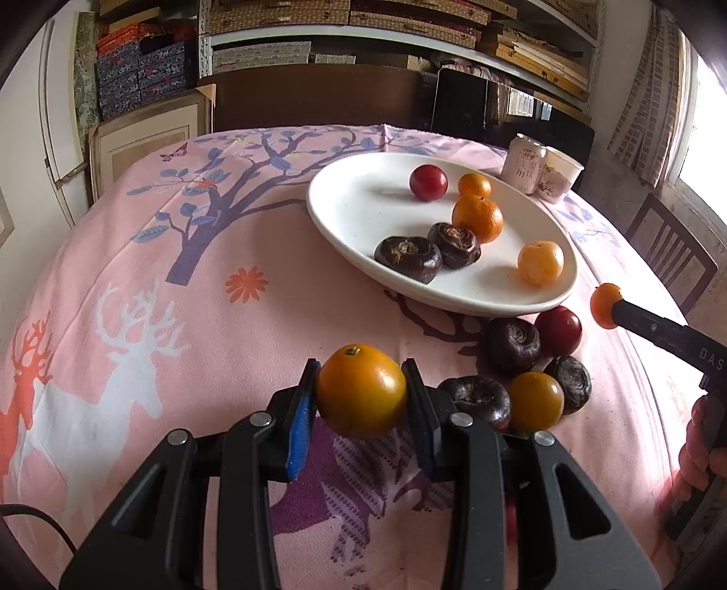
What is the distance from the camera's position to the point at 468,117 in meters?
0.891

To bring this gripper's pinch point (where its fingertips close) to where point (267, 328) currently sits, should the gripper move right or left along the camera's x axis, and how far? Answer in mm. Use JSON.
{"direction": "left", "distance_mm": 56}

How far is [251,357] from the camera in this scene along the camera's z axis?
150 mm

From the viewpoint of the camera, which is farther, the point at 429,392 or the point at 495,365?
the point at 495,365

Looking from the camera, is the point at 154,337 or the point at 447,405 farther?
the point at 154,337

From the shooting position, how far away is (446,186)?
0.269 m

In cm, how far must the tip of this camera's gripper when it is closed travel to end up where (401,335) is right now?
4.9

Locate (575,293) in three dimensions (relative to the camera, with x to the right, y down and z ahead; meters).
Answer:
(0.217, -0.005, 0.220)

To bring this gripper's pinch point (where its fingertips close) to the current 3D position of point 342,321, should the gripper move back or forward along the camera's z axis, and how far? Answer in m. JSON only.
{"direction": "forward", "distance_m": 0.043}

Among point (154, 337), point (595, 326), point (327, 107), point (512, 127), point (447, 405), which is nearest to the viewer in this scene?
point (447, 405)

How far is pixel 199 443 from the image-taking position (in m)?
0.068

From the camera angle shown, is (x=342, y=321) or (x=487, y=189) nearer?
(x=342, y=321)

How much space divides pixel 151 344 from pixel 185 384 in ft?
0.137

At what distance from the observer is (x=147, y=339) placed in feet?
0.475

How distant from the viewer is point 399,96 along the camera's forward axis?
2.907ft

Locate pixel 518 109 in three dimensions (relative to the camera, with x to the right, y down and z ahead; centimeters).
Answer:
(143.4, -171.1, 178.3)

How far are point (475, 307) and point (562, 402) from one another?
2.94 inches

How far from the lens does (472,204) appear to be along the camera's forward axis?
21.2cm

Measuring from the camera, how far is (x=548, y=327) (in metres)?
0.154

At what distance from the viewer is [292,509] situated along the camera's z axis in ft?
0.323

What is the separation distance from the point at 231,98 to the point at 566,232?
1.140 m

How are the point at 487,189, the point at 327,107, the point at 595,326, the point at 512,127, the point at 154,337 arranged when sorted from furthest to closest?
1. the point at 512,127
2. the point at 327,107
3. the point at 487,189
4. the point at 595,326
5. the point at 154,337

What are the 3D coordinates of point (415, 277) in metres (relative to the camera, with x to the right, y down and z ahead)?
(0.036, -0.013, 0.176)

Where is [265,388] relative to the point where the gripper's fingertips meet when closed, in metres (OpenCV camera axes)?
(-0.050, 0.014, 0.008)

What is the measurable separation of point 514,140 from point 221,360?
0.472 m

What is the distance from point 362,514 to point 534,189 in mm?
480

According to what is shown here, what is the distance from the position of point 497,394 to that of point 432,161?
0.973 ft
